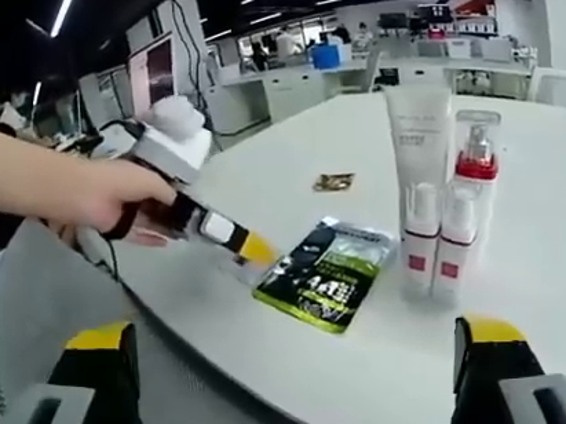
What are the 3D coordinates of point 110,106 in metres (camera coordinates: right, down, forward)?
(-3.125, -1.844, 4.304)

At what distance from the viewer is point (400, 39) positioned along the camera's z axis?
4.029m

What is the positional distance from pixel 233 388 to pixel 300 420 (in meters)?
0.084

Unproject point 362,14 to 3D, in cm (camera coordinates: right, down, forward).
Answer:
(151.3, -379.7, 448.1)

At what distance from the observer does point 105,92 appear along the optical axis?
13.765 ft

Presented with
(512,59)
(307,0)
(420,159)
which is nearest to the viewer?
(420,159)

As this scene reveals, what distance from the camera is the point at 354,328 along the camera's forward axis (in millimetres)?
248

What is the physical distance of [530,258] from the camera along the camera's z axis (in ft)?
0.788

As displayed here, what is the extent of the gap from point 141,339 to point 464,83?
4.864 meters

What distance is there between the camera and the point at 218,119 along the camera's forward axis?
3.810 meters

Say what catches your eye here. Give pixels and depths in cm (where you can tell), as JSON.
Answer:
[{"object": "tall white tube", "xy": [417, 149], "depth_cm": 22.9}, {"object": "red-capped bottle", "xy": [478, 172], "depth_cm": 19.2}, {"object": "small gold packet", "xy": [335, 181], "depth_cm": 50.9}, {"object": "grey mesh chair", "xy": [201, 417]}]

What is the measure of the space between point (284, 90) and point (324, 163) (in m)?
2.618

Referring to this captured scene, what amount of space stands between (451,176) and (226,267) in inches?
11.14

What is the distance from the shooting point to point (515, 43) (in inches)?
114.46

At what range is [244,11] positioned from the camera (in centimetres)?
449.6

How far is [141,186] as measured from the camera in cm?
23.1

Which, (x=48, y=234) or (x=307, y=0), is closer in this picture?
(x=48, y=234)

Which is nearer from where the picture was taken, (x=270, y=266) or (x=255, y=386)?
(x=255, y=386)
